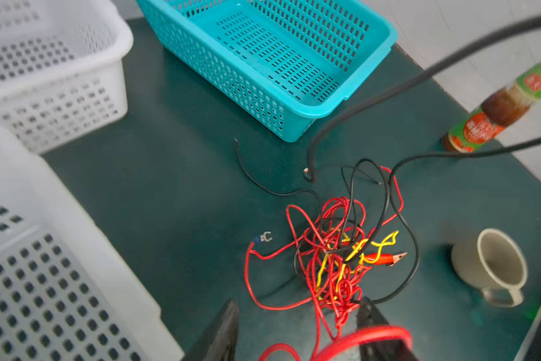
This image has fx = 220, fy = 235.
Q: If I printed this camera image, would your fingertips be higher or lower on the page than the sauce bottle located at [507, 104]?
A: Lower
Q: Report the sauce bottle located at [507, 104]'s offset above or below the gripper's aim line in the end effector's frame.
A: Up by 0.046 m
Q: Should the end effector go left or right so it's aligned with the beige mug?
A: Right
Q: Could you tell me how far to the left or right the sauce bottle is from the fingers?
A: Right by 0.306 m
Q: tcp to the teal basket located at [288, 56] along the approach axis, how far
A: 0.417 m
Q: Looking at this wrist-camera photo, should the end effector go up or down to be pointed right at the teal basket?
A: Up
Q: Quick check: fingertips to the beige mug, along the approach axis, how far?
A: 0.158 m
